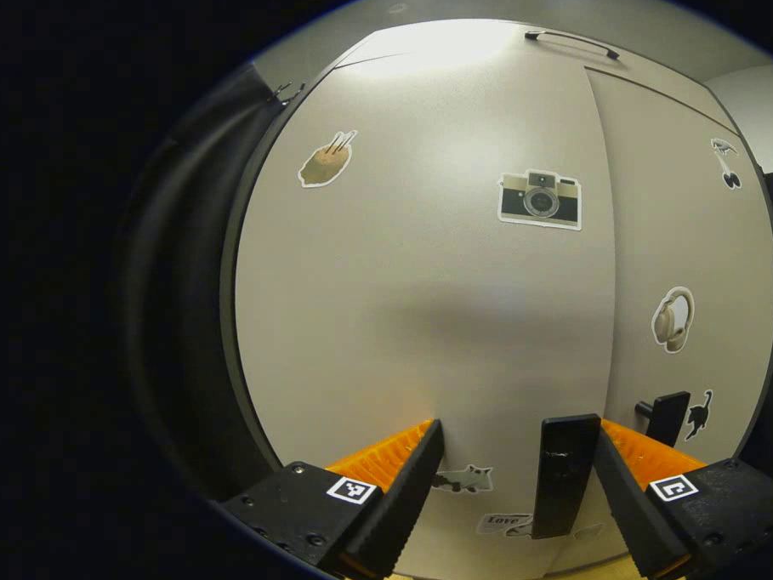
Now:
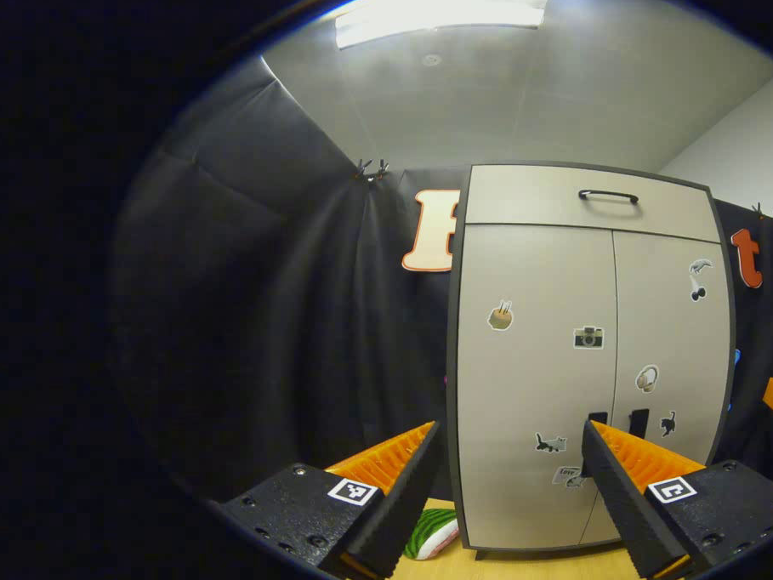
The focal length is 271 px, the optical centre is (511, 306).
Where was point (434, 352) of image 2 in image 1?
hidden
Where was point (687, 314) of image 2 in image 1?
[722, 206]
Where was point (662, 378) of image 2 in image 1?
[697, 320]
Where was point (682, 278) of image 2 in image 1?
[705, 151]
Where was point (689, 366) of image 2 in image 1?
[734, 302]
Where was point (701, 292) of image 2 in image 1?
[734, 178]
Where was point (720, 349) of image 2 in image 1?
[765, 282]
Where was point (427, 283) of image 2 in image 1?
hidden
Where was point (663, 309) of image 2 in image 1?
[689, 187]
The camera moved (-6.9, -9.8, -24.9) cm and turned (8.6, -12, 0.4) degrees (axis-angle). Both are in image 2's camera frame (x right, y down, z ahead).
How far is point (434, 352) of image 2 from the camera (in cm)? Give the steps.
Match in image 1: hidden, so can't triangulate
Depth by eye: about 71.7 cm
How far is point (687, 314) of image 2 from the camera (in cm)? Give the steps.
Match in image 1: (722, 206)
Lens distortion: too large to triangulate
Depth by eye: about 40.1 cm
